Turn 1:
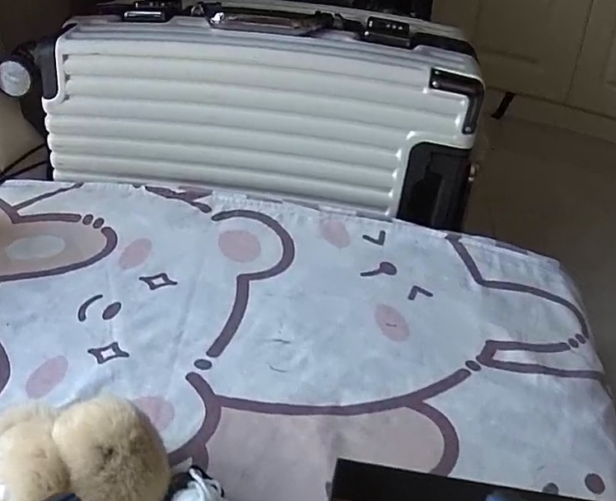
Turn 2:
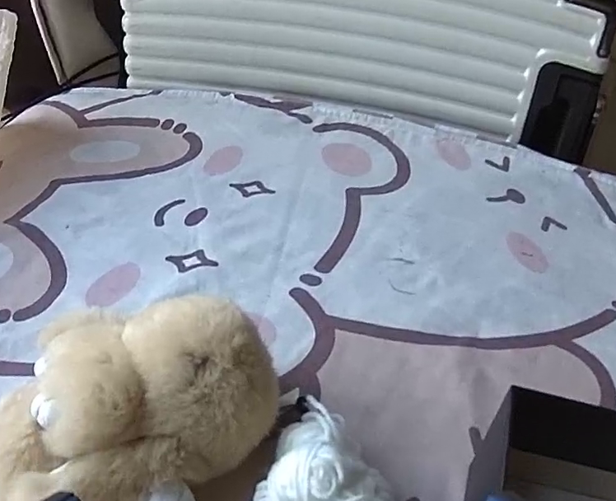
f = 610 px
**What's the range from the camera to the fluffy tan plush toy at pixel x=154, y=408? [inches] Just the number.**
9.8

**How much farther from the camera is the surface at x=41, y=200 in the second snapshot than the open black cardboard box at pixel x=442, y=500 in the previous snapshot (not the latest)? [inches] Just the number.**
4.8

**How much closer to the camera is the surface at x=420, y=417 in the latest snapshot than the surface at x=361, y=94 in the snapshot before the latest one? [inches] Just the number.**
11.2

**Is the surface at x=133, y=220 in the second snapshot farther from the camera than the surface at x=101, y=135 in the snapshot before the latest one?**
No

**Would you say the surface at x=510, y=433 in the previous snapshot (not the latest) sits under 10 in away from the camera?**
No

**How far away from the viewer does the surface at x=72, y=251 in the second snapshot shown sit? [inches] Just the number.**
16.7

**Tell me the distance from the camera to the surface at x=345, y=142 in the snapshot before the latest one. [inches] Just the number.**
25.5

